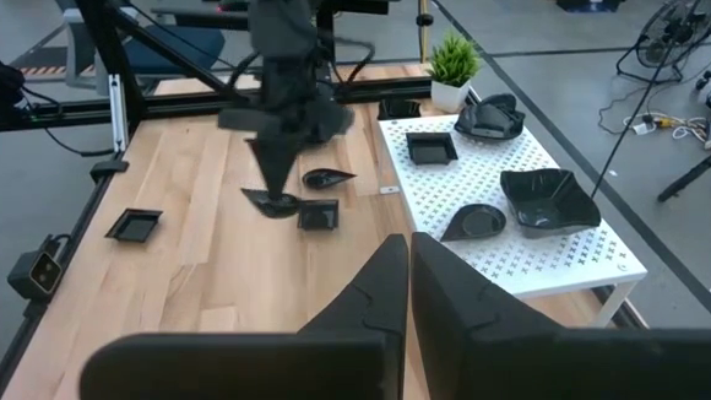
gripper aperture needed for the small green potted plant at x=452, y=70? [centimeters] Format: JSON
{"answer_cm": 8.4}

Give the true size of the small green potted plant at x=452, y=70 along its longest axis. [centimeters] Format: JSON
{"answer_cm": 14.8}

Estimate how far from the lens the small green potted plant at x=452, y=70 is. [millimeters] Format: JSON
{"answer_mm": 814}

